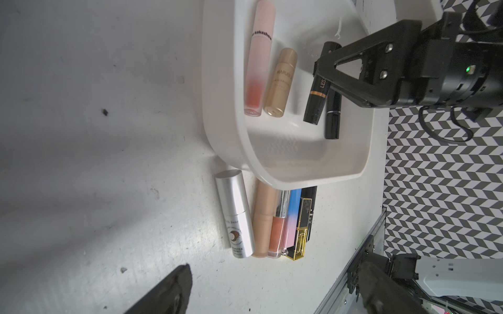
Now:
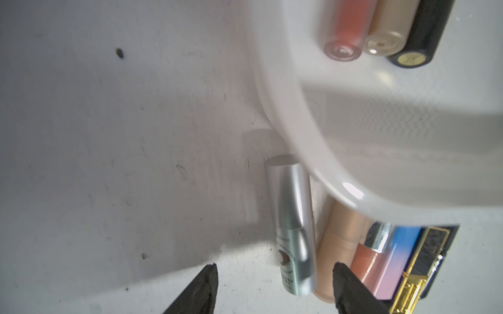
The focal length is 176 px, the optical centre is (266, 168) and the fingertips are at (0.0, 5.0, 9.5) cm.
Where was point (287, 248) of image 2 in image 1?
[237, 227]
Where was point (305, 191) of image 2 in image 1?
[242, 190]
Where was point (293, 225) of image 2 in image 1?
[238, 212]
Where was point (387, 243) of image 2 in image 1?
[286, 211]
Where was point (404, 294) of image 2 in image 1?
[299, 240]
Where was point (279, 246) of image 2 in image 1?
[231, 228]
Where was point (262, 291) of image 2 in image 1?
[219, 270]
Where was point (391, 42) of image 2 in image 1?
[278, 112]
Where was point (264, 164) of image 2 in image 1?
[213, 178]
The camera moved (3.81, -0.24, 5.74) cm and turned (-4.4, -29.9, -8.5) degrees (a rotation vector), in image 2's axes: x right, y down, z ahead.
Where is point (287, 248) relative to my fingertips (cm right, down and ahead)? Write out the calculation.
Match in image 1: (237, 227)
Lens distortion: small
Without the rotation = (237, 227) rotated by (4.4, 29.9, 8.5) degrees = (323, 216)
Disparity in x = 323 - 287 = 36 px
Pixels from centre = 323 - 266 = 57 px
Depth = (focal length * move right - pixels from centre * move ahead) / disparity = (176 * 3.81 - 57 * 5.74) / 36 = (670.56 - 327.18) / 36 = 343.38 / 36 = 9.5 cm
Right of the camera: about 1.1 cm
Down from the camera: about 4.0 cm
Offset = (right, down, depth) - fingertips = (1.1, 4.0, 9.5) - (0.0, 5.0, 9.5) = (1.1, -1.0, 0.0) cm
If I closed now, would that point be between the fingertips? yes
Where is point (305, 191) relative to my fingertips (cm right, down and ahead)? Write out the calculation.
Match in image 1: (242, 190)
Lens distortion: small
Without the rotation = (242, 190) rotated by (4.4, 29.9, 8.5) degrees = (335, 180)
Disparity in x = 335 - 305 = 30 px
Pixels from centre = 335 - 266 = 69 px
Depth = (focal length * move right - pixels from centre * move ahead) / disparity = (176 * 3.81 - 69 * 5.74) / 30 = (670.56 - 396.06) / 30 = 274.5 / 30 = 9.2 cm
Right of the camera = (x - centre x) * depth / focal length = (305 - 266) * 9.2 / 176 = 2.0 cm
Down from the camera = (y - centre y) * depth / focal length = (191 - 168) * 9.2 / 176 = 1.2 cm
Offset = (right, down, depth) - fingertips = (2.0, 1.2, 9.2) - (0.0, 5.0, 9.5) = (2.0, -3.8, -0.3) cm
If I closed now, would that point be between the fingertips? no
